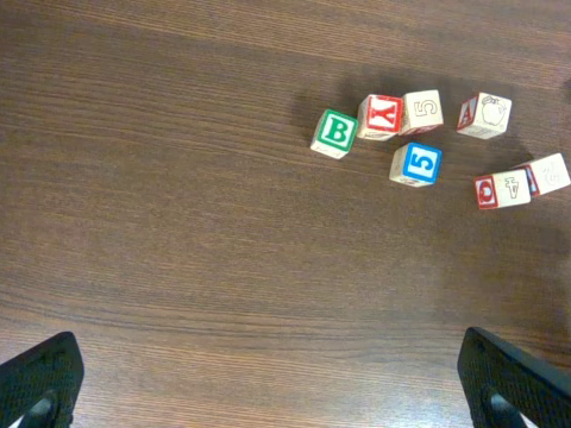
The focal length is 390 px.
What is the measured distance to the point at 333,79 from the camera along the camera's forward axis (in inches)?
14.21

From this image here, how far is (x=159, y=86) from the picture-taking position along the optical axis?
34.5 cm

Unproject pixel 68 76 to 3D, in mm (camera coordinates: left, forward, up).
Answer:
(195, 338, 123)

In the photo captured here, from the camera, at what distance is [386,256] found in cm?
35.8

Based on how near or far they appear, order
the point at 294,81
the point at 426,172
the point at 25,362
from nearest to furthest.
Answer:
the point at 25,362
the point at 426,172
the point at 294,81

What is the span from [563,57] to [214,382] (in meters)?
0.453

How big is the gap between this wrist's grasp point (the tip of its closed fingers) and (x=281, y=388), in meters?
0.276

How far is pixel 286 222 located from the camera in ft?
1.149

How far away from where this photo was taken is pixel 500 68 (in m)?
0.377

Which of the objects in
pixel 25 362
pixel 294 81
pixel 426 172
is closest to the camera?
pixel 25 362

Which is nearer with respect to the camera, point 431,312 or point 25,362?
point 25,362

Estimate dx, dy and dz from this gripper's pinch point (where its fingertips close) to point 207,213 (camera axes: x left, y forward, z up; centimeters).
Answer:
(6.6, 24.9, 3.5)

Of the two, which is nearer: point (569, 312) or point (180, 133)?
point (180, 133)

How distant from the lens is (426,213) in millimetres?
363

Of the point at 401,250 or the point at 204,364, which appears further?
the point at 401,250

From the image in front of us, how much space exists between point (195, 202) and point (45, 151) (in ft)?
0.458

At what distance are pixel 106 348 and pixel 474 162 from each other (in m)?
0.376

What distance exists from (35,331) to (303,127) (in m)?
0.297

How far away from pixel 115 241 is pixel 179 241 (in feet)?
0.181

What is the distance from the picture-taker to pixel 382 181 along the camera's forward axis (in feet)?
1.184

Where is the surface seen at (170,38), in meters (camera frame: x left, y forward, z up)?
(0.105, 0.348, 0.160)

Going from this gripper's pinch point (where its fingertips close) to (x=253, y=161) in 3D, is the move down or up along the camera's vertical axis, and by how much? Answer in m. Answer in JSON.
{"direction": "up", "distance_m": 0.082}

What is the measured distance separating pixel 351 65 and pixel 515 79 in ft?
0.532

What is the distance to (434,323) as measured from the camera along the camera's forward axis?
359 millimetres

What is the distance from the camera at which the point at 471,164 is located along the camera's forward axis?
37.0cm

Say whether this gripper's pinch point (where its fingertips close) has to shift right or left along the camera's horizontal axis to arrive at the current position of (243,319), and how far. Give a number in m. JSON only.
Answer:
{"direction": "left", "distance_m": 0.034}

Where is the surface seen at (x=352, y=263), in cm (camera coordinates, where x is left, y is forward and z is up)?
(-6.1, 35.4, -4.5)
